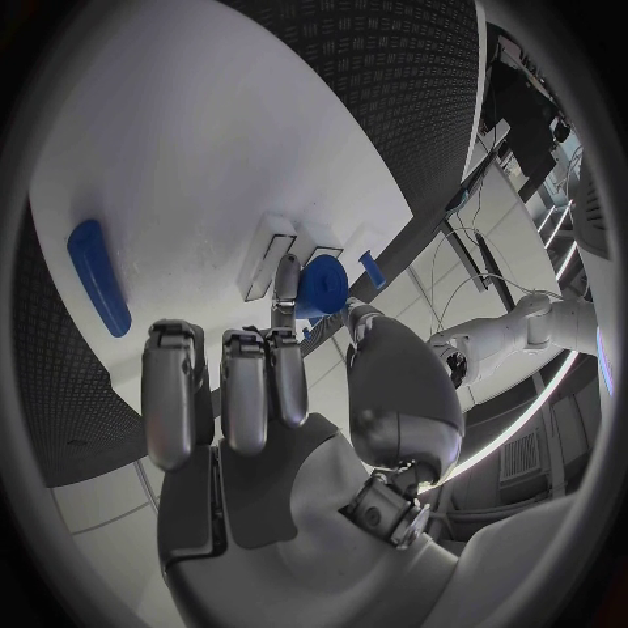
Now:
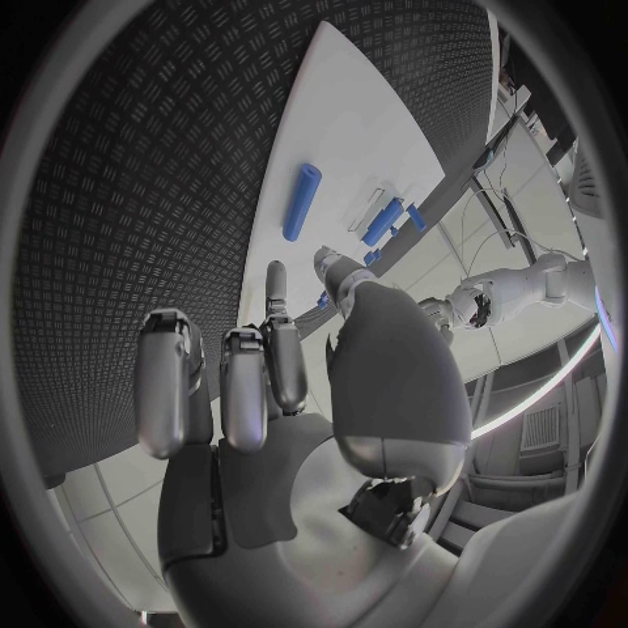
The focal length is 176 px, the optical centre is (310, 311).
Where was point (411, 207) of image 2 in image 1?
[366, 256]
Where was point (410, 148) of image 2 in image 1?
[347, 165]
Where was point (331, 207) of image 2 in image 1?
[199, 272]
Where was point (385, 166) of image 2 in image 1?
[297, 196]
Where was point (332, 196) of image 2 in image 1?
[190, 258]
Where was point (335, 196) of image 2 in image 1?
[197, 257]
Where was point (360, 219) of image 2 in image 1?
[263, 284]
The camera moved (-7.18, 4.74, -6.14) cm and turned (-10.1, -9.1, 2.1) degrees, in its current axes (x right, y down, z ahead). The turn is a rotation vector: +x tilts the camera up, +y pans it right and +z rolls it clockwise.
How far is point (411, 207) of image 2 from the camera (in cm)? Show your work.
Match in image 1: (366, 256)
Lens distortion: too large to triangulate
Estimated depth: about 26.2 cm
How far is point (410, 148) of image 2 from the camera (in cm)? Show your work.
Match in image 1: (347, 165)
Lens distortion: too large to triangulate
Estimated depth: about 14.1 cm
